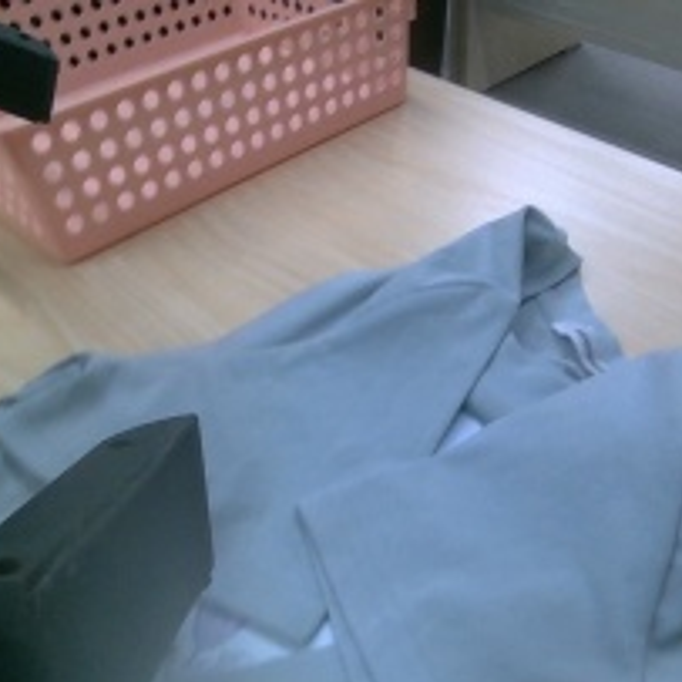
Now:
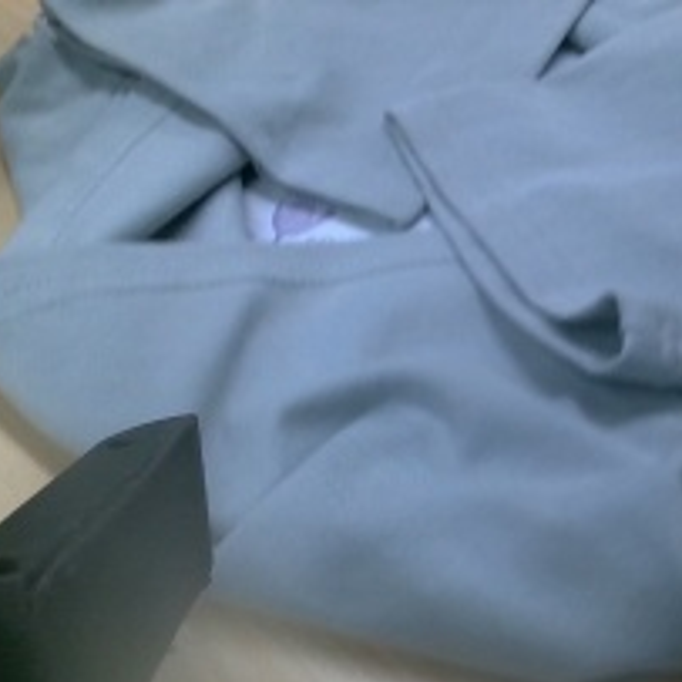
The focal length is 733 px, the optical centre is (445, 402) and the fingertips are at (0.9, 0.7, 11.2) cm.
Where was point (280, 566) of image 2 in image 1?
out of view
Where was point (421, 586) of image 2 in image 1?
out of view
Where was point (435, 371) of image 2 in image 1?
out of view
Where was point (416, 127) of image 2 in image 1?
[321, 526]
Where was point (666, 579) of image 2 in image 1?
out of view
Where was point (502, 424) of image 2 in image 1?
out of view
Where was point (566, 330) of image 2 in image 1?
out of view
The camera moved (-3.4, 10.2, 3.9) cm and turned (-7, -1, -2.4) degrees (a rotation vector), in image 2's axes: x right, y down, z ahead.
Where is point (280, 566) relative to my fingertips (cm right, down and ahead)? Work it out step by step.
In image 1: out of view, so can't triangulate
Depth: about 13.6 cm
Right of the camera = (x - centre x) * depth / focal length = (280 - 445) * 13.6 / 733 = -3.1 cm
Down from the camera = (y - centre y) * depth / focal length = (566 - 402) * 13.6 / 733 = 3.0 cm
From the fingertips = (right, down, depth) - fingertips = (-3.1, 3.0, 13.6) - (0.9, 0.7, 11.2) = (-4.0, 2.3, 2.4) cm
Would the fingertips close on that exact spot? no
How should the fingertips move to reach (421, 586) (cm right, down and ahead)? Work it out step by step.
In image 1: out of view, so can't triangulate
Depth: about 13.1 cm
Right of the camera = (x - centre x) * depth / focal length = (421 - 445) * 13.1 / 733 = -0.4 cm
Down from the camera = (y - centre y) * depth / focal length = (586 - 402) * 13.1 / 733 = 3.3 cm
From the fingertips = (right, down, depth) - fingertips = (-0.4, 3.3, 13.1) - (0.9, 0.7, 11.2) = (-1.3, 2.6, 1.9) cm
Would the fingertips close on that exact spot? no
